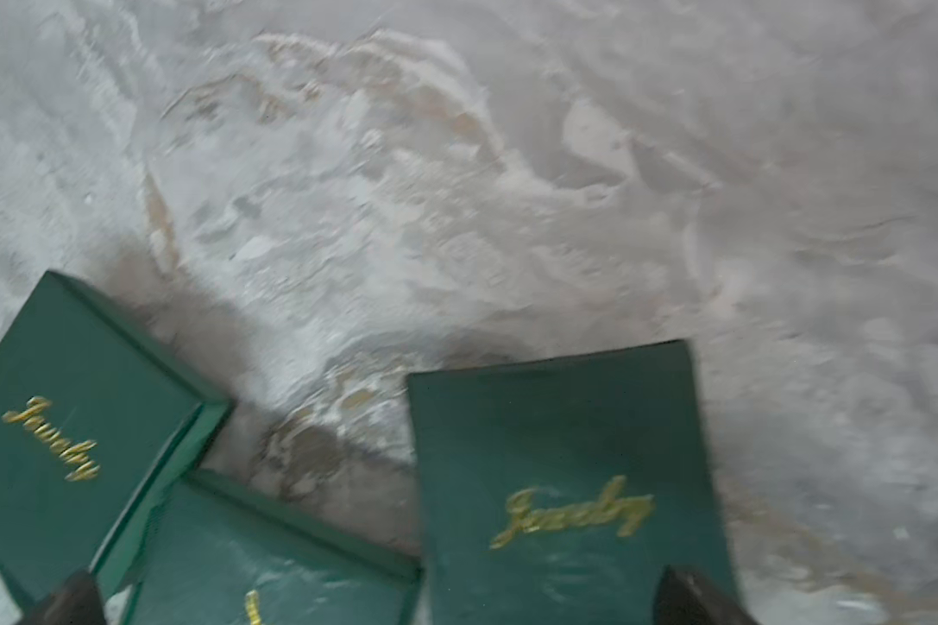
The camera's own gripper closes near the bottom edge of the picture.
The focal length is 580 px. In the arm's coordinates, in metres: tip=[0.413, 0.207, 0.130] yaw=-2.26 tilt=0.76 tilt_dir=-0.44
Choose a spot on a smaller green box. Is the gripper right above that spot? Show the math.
Smaller green box: pixel (85, 419)
Going straight down, the gripper lands at: (455, 534)
Gap right in the picture ≈ -0.132 m
Gap up in the picture ≈ 0.031 m
Picture right, in the arm's axes = (cos(yaw), sin(yaw)) = (cos(-2.26), sin(-2.26)) = (-0.636, -0.772)
Picture up, in the arm's axes = (-sin(yaw), cos(yaw)) = (0.772, -0.636)
Move = gap right × picture right + gap up × picture up = -0.132 × (-0.636, -0.772) + 0.031 × (0.772, -0.636) = (0.108, 0.082) m
Target = tip + move = (0.413, 0.207) + (0.108, 0.082) = (0.521, 0.289) m
Length of the move = √(0.108² + 0.082²) = 0.136 m
Lined up (within 0.02 m)? 0.136 ≥ 0.02, so no
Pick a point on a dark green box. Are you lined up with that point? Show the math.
Dark green box: pixel (229, 546)
Going straight down, the gripper lands at: (455, 534)
Gap right in the picture ≈ -0.076 m
Gap up in the picture ≈ -0.007 m
Picture right, in the arm's axes = (cos(yaw), sin(yaw)) = (cos(-2.26), sin(-2.26)) = (-0.636, -0.772)
Picture up, in the arm's axes = (-sin(yaw), cos(yaw)) = (0.772, -0.636)
Move = gap right × picture right + gap up × picture up = -0.076 × (-0.636, -0.772) + (-0.007) × (0.772, -0.636) = (0.043, 0.063) m
Target = tip + move = (0.413, 0.207) + (0.043, 0.063) = (0.456, 0.270) m
Length of the move = √(0.043² + 0.063²) = 0.076 m
Lined up (within 0.02 m)? 0.076 ≥ 0.02, so no
